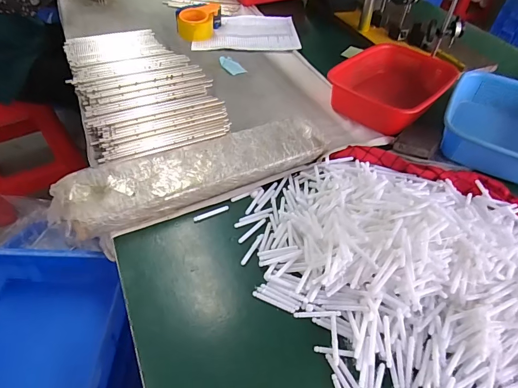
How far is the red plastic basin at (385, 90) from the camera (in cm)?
82.1
